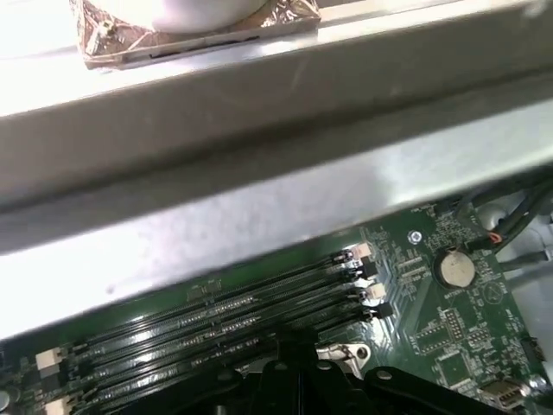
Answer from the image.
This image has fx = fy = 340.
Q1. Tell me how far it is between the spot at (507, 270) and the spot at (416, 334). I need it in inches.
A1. 3.2 in.

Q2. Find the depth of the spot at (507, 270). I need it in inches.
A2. 8.4 in.

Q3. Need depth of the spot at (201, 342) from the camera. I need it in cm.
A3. 16.8 cm.

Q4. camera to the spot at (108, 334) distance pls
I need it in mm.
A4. 164 mm.

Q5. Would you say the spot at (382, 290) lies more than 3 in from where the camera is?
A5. Yes.

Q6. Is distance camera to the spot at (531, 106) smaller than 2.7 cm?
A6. No.

